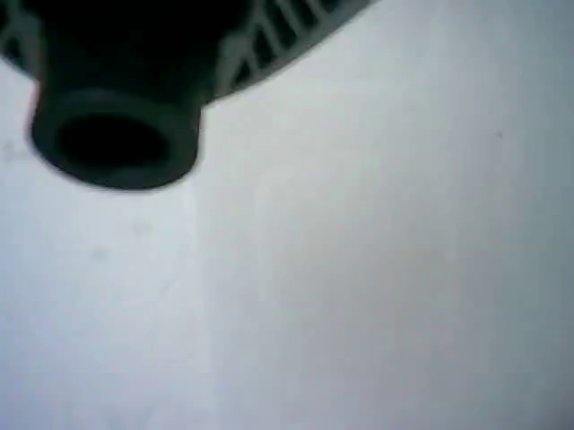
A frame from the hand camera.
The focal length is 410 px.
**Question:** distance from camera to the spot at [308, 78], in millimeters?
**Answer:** 253 mm

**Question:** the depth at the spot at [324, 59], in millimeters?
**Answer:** 250 mm

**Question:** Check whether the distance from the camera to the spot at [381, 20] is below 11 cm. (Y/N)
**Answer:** N

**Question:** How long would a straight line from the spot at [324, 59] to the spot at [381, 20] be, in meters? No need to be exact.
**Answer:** 0.04 m

